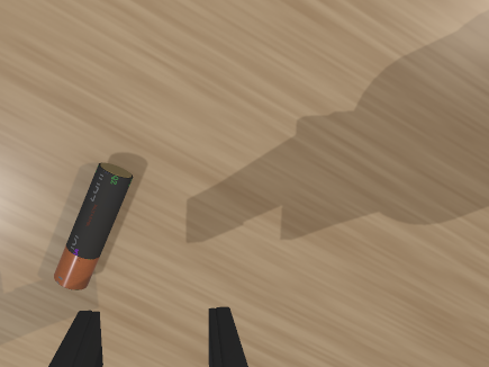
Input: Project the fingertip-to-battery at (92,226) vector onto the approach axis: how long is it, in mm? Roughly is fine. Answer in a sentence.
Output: Projected onto the approach axis, the distance from the fingertips to the battery at (92,226) comes to 41 mm.
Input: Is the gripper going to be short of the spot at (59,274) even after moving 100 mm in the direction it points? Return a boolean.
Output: False
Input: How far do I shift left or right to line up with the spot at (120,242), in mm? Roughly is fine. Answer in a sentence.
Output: Measured sideways from the fingers, the position of the spot at (120,242) is 18 mm to the left.
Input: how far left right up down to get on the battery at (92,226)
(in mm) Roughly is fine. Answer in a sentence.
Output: For the TCP to aim directly at the battery at (92,226), the required in-plane correction is 26 mm to the left and 18 mm up.
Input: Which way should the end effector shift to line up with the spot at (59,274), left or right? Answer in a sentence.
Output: Compared with the jaws, the spot at (59,274) is off to the left.
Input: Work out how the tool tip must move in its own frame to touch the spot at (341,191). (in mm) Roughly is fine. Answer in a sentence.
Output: The move that takes the tool tip to the spot at (341,191), in its own frame, is 75 mm to the right, 25 mm up and 58 mm forward.
